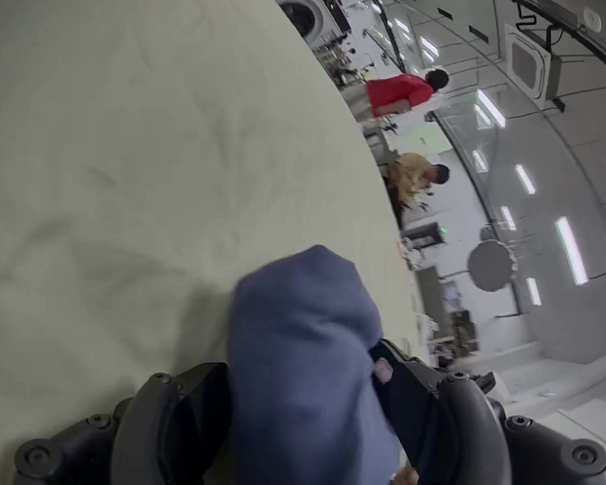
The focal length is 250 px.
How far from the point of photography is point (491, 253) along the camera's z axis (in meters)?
3.29

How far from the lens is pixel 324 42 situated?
157.8 cm

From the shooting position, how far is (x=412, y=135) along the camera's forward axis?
5413 mm

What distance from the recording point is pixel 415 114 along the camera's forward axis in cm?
660.9

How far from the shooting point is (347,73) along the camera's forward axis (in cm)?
723.0

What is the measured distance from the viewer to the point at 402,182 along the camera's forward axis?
2.44 metres
